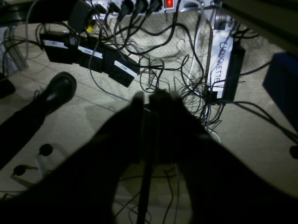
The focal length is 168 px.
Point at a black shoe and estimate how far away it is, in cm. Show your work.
Position in the image: (58, 89)
Opposite edges: (45, 100), (75, 79)
Size in pixels = √((75 − 45)² + (100 − 79)²) = 37 px
Actual size ≈ 16.3 cm
Distance = focal length × actual size / size in pixels = 168 × 16.3 / 37 = 74.0 cm
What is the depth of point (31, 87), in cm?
82.4
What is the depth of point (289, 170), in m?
1.03
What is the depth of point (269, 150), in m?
0.96
